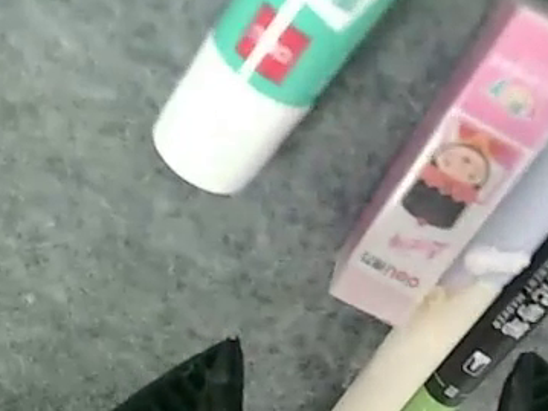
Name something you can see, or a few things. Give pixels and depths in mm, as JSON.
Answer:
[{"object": "pink eraser", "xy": [470, 181], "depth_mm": 115}, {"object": "glue stick", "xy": [303, 26], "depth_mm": 105}, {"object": "pale pen", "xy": [530, 225], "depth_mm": 121}]

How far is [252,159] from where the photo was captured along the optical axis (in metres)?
0.12

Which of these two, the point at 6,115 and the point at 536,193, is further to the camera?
the point at 6,115

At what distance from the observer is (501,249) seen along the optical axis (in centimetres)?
12.4

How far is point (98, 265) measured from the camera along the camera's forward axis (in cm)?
15.9

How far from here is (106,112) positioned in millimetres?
140

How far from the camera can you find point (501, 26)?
0.348 ft

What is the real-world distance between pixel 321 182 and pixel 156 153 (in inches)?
1.34

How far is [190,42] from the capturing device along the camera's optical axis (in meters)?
0.13

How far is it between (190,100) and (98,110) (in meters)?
0.03

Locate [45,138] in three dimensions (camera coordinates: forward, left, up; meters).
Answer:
(0.145, 0.047, 0.014)

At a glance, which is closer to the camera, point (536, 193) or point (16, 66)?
point (536, 193)

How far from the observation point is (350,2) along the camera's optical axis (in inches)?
4.03

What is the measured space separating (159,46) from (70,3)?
1.7 centimetres

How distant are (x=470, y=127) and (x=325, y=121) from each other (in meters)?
0.03

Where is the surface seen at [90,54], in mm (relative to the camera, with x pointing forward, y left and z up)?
(135, 35, 28)

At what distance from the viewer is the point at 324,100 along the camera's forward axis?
0.13 meters

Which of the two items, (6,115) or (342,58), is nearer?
(342,58)
